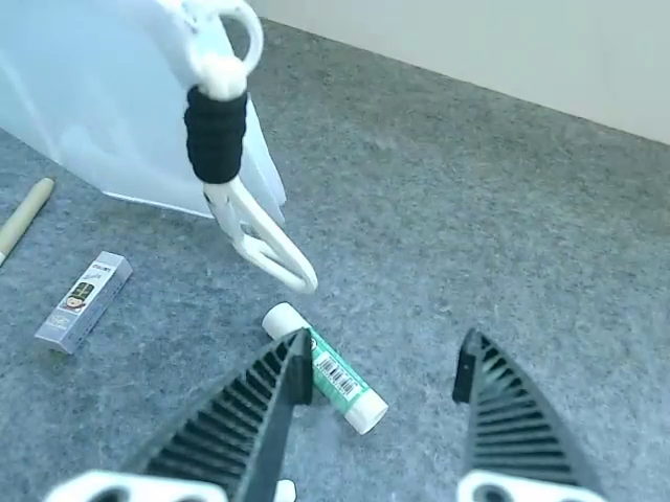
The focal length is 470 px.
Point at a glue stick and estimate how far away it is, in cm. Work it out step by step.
Pixel: (348, 391)
Opposite edges: (269, 311), (377, 423)
Apparent span = √((377 − 269)² + (423 − 311)²) = 156 px
True span ≈ 8.3 cm
Distance from the camera = focal length × true span ÷ apparent span = 470 × 8.3 ÷ 156 = 25.0 cm
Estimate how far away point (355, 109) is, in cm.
40.9
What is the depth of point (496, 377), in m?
0.11
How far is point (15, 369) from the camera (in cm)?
25.2
